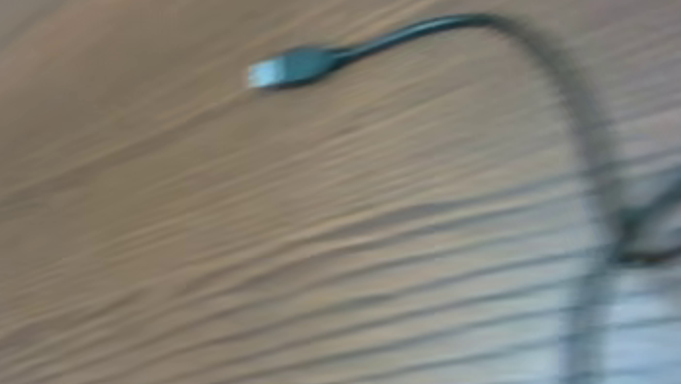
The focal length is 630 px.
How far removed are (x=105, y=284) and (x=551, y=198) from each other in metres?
0.240

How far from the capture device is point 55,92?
44.2 centimetres

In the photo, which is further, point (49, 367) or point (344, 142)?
point (49, 367)

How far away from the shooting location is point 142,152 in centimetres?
35.7

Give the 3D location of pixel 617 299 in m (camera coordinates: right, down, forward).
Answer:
(0.084, 0.033, 0.195)

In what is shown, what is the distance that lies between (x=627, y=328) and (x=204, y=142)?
0.220m

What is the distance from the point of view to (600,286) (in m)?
0.199

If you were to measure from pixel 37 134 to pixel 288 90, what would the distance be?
0.229 m

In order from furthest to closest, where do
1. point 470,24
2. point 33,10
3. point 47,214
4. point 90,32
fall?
1. point 33,10
2. point 90,32
3. point 47,214
4. point 470,24

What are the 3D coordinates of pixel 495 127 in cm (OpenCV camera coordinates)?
(5.7, -2.4, 23.8)

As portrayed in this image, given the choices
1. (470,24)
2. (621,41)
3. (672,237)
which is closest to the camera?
(672,237)

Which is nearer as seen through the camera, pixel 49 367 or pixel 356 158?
pixel 356 158

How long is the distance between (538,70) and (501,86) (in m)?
0.014

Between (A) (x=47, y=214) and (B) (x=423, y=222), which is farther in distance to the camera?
(A) (x=47, y=214)

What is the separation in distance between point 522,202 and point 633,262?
41mm

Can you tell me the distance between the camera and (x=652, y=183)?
0.201 m

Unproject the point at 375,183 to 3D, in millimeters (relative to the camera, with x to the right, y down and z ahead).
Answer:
(14, -3, 260)

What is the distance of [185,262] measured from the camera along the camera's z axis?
308mm

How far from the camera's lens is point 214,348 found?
11.01 inches

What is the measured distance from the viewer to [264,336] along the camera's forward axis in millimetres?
265

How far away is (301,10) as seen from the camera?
0.319m

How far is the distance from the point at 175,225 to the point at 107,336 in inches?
2.78

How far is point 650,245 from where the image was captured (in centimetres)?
19.5
